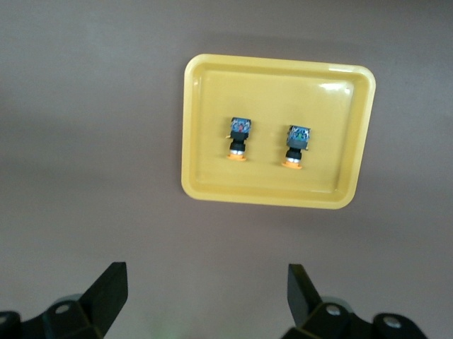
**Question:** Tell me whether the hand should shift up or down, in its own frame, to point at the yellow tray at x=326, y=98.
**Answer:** Up

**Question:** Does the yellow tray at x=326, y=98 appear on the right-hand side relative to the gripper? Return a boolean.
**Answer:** True

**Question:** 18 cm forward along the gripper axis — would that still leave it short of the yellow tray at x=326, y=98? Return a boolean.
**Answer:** True

